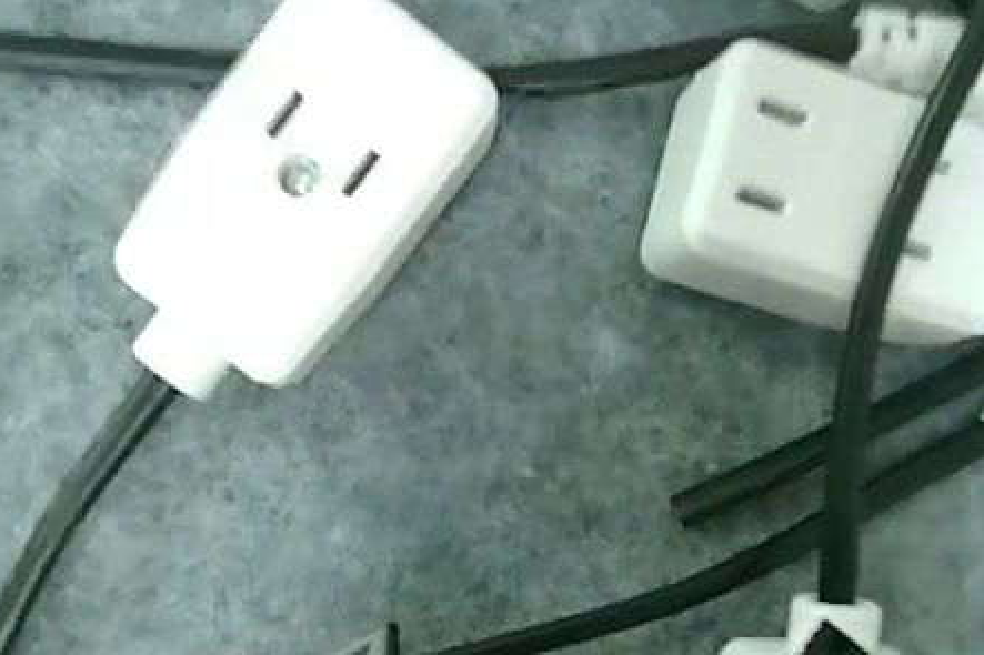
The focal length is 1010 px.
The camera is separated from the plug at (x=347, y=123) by eleven centimetres.
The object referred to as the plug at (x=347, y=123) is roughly five centimetres long.
